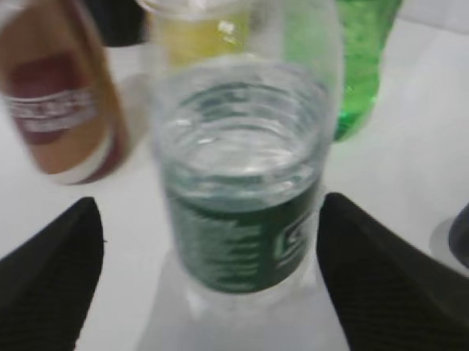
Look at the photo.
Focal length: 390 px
### What distance lies between the cestbon located at (239, 184) and the tips of the gripper? Reply in plain English.
About 2.3cm straight-line.

